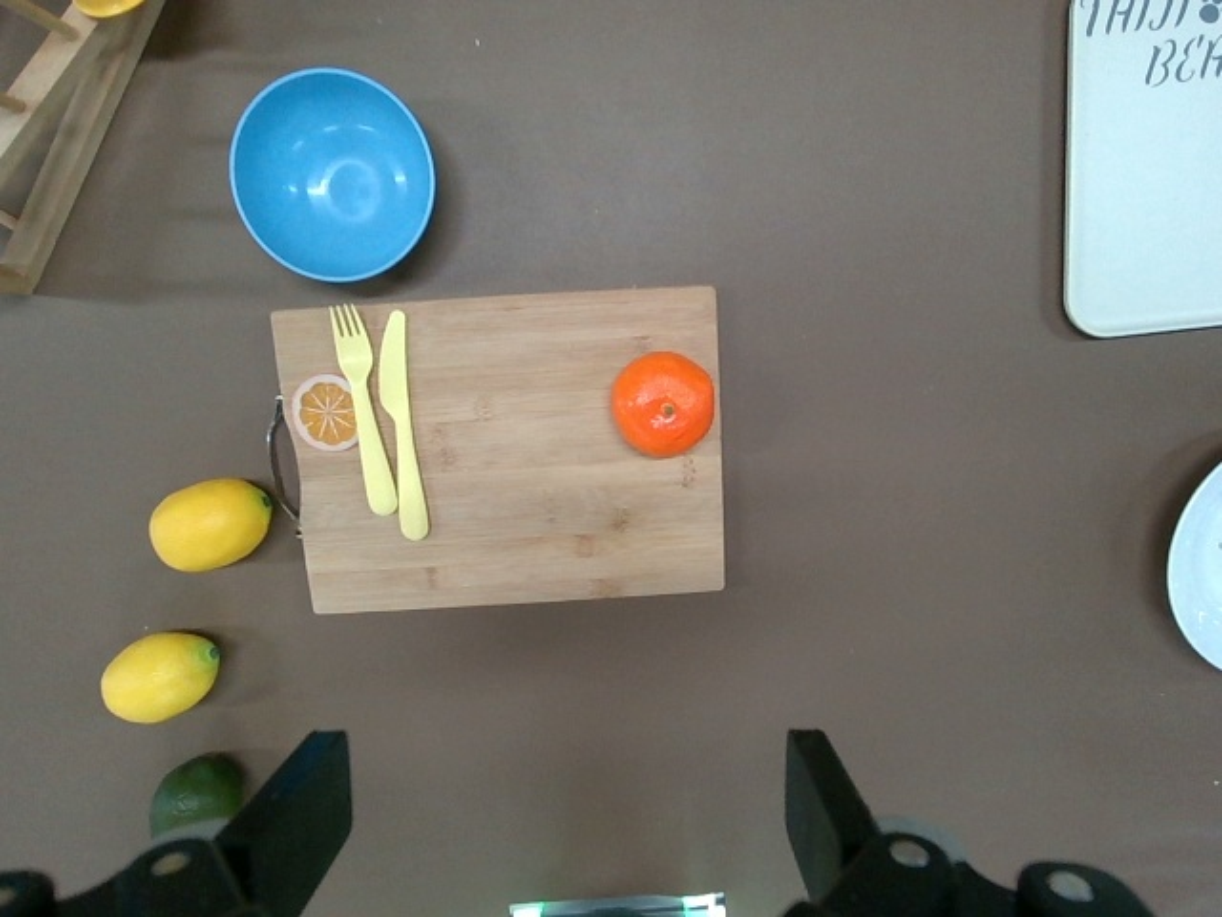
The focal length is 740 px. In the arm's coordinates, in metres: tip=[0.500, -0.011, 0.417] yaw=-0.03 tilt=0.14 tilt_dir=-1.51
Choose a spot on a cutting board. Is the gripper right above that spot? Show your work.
Cutting board: at (548, 511)
Spot straight below the gripper: (596, 429)
Error right in the image ≈ -0.038 m
Error up in the image ≈ -0.062 m
Image right, in the arm's axes = (cos(yaw), sin(yaw)) = (cos(-0.03), sin(-0.03)) = (1.000, -0.030)
Image up, in the arm's axes = (-sin(yaw), cos(yaw)) = (0.030, 1.000)
Move = error right × image right + error up × image up = -0.038 × (1.000, -0.030) + (-0.062) × (0.030, 1.000) = (-0.040, -0.061) m
Goal = tip + move = (0.500, -0.011) + (-0.040, -0.061) = (0.460, -0.072) m
Length of the move = √((-0.040)² + (-0.061)²) = 0.073 m
Lined up (within 0.02 m)? 0.073 ≥ 0.02, so no
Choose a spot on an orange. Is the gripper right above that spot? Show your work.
Orange: at (663, 390)
Spot straight below the gripper: (596, 429)
Error right in the image ≈ 0.047 m
Error up in the image ≈ 0.034 m
Image right, in the arm's axes = (cos(yaw), sin(yaw)) = (cos(-0.03), sin(-0.03)) = (1.000, -0.030)
Image up, in the arm's axes = (-sin(yaw), cos(yaw)) = (0.030, 1.000)
Move = error right × image right + error up × image up = 0.047 × (1.000, -0.030) + 0.034 × (0.030, 1.000) = (0.048, 0.033) m
Goal = tip + move = (0.500, -0.011) + (0.048, 0.033) = (0.548, 0.022) m
Length of the move = √(0.048² + 0.033²) = 0.058 m
Lined up (within 0.02 m)? 0.058 ≥ 0.02, so no
